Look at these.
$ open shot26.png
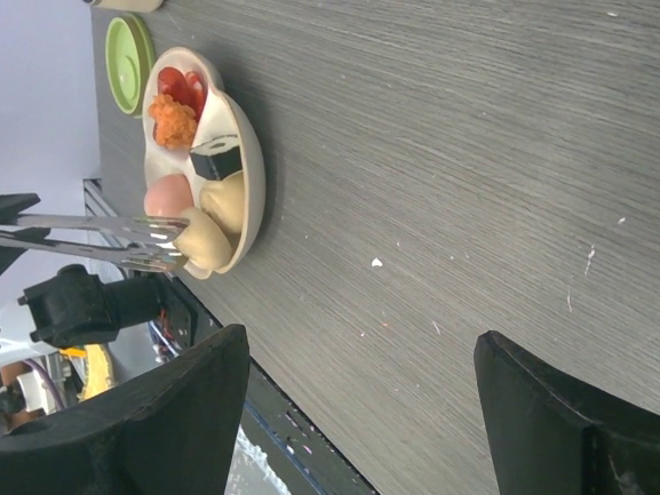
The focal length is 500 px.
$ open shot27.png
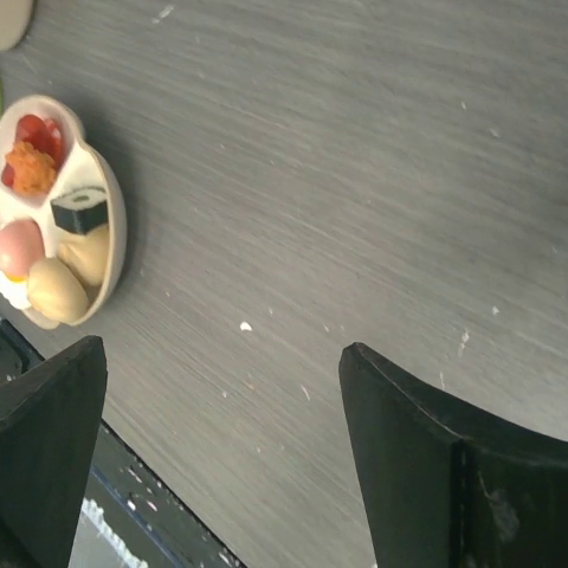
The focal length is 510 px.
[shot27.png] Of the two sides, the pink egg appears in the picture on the left.
